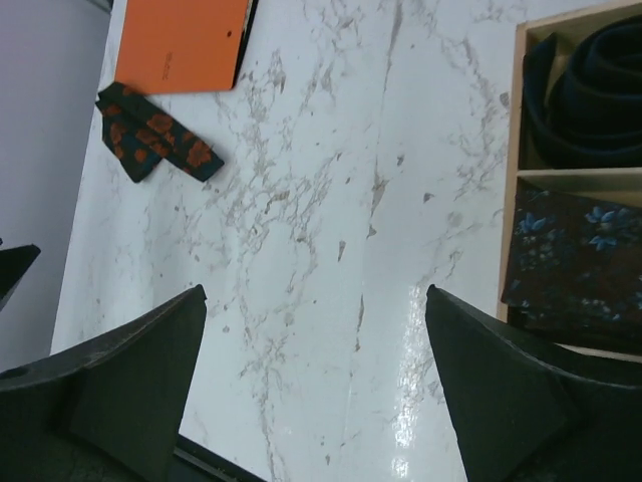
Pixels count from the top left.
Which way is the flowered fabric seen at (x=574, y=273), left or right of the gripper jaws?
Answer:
I'd say right.
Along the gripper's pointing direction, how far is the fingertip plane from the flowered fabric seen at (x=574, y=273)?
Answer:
That'd be 4.5 cm.
